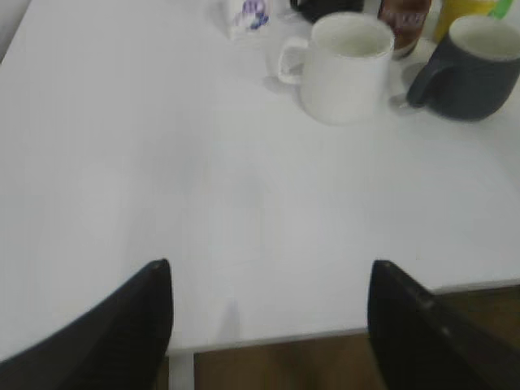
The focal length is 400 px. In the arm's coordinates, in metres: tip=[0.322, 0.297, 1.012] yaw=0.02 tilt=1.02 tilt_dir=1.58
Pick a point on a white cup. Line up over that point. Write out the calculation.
White cup: at (345, 67)
Spot straight below the gripper: below the picture
Offset right in the picture: about 0.078 m
Offset up in the picture: about 0.271 m
Picture right, in the arm's axes = (cos(yaw), sin(yaw)) = (cos(0.02), sin(0.02)) = (1.000, 0.020)
Picture up, in the arm's axes = (-sin(yaw), cos(yaw)) = (-0.020, 1.000)
Move = offset right * picture right + offset up * picture up = 0.078 * (1.000, 0.020) + 0.271 * (-0.020, 1.000) = (0.073, 0.273) m
New position = tip + move = (0.322, 0.297) + (0.073, 0.273) = (0.395, 0.570) m
Distance to move = sqrt(0.073^2 + 0.273^2) = 0.283 m
Lined up already (within 0.02 m)? 0.283 >= 0.02, so no
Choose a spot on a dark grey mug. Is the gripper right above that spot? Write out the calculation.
Dark grey mug: at (475, 68)
Spot straight below the gripper: below the picture
Offset right in the picture: about 0.207 m
Offset up in the picture: about 0.281 m
Picture right, in the arm's axes = (cos(yaw), sin(yaw)) = (cos(0.02), sin(0.02)) = (1.000, 0.020)
Picture up, in the arm's axes = (-sin(yaw), cos(yaw)) = (-0.020, 1.000)
Move = offset right * picture right + offset up * picture up = 0.207 * (1.000, 0.020) + 0.281 * (-0.020, 1.000) = (0.201, 0.285) m
New position = tip + move = (0.322, 0.297) + (0.201, 0.285) = (0.523, 0.582) m
Distance to move = sqrt(0.201^2 + 0.285^2) = 0.349 m
Lined up (within 0.02 m)? 0.349 >= 0.02, so no
